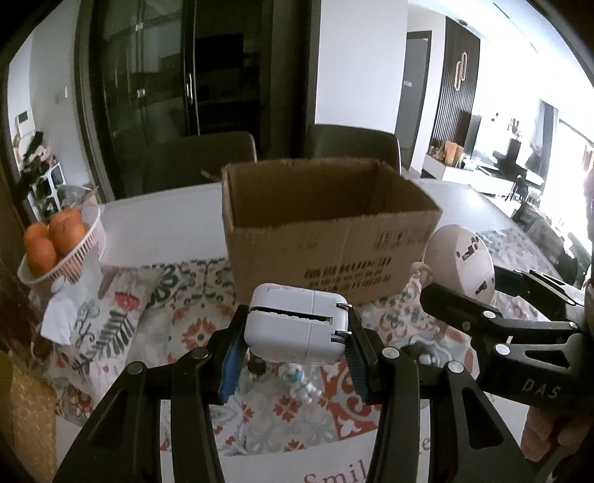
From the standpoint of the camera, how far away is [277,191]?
0.307 metres

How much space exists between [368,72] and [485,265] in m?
1.480

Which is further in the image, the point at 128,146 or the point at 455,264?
the point at 128,146

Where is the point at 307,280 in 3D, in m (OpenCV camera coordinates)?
(0.013, 0.027, 0.228)

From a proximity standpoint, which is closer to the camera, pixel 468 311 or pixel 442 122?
pixel 468 311

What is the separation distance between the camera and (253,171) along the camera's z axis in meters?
0.280

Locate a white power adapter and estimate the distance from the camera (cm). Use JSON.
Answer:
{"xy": [297, 327], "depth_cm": 9.0}

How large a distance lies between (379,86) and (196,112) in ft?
3.825

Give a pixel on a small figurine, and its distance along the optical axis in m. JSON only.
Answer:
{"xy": [299, 379], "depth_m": 0.205}

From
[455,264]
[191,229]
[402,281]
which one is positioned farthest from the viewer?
[191,229]

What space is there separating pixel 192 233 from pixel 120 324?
0.234m

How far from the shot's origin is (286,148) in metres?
1.545

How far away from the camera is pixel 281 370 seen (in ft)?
0.719

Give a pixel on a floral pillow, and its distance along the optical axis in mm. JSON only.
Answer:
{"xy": [108, 315], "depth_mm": 201}

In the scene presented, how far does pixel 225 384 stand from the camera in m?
0.067

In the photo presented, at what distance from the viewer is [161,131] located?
114.8 centimetres

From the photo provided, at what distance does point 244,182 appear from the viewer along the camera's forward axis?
28.6 cm

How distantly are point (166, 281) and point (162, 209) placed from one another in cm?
24.3

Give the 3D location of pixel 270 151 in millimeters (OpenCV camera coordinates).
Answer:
(-173, -736, 1547)

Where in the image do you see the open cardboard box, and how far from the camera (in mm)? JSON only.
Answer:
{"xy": [327, 230], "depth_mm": 187}

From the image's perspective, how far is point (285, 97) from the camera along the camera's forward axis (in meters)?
1.278
